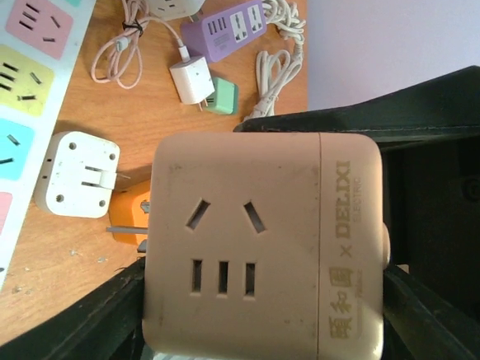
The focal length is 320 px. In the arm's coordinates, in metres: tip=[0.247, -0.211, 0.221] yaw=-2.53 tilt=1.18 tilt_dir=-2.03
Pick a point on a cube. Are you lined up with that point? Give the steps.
Cube: pixel (264, 236)
Going straight down, the gripper lands: left of the image
Offset right in the image ≈ -0.019 m (measured in the arm's xy plane; from this camera angle, the point appears right of the landing spot)
Offset up in the image ≈ 0.015 m
Image right, in the arm's axes = (cos(yaw), sin(yaw)) = (cos(-2.53), sin(-2.53)) = (-0.819, -0.574)
Image up, in the arm's axes = (-sin(yaw), cos(yaw)) = (0.574, -0.819)
Move = offset right × image right + offset up × image up = -0.019 × (-0.819, -0.574) + 0.015 × (0.574, -0.819) = (0.024, -0.001) m
New position = tip + move = (0.247, -0.211) + (0.024, -0.001) = (0.271, -0.212) m
Length of the move = √(0.024² + (-0.001)²) = 0.024 m
Lined up (within 0.02 m)? 0.024 ≥ 0.02, so no
